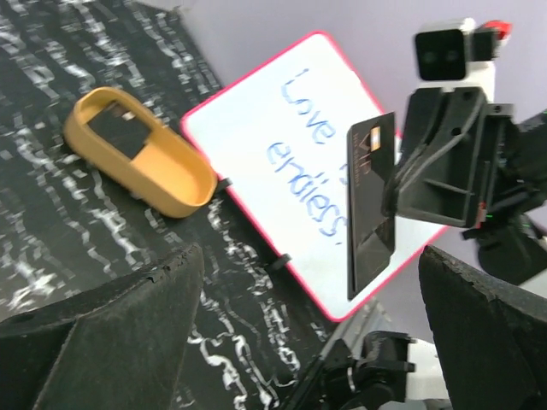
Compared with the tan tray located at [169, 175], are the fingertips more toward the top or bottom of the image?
Bottom.
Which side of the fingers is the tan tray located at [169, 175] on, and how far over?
Left by 0.206 meters.
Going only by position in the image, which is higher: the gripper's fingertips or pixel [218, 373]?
The gripper's fingertips.
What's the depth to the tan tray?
0.525 meters.
